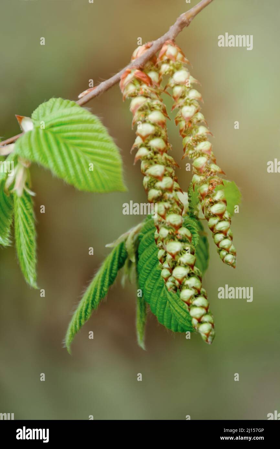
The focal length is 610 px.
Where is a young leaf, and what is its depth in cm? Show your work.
Pixel: (156, 287)
Edge pixels: (140, 233), (176, 331)
Span in pixels = √((176 - 140)² + (331 - 233)²) = 104 px
True span ≈ 1.8 cm
Distance = focal length × true span / span in pixels = 610 × 1.8 / 104 = 10.6 cm
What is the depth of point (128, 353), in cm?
13.5
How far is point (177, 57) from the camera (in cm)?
8.5
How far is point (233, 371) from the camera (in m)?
0.13
